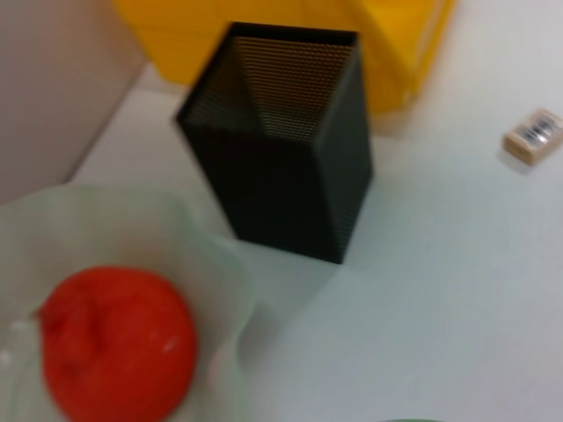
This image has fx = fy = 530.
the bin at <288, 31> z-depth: 28.6cm
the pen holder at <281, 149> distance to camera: 24.6cm
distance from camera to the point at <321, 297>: 31.1cm
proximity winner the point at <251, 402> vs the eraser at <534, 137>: The point at <251, 402>
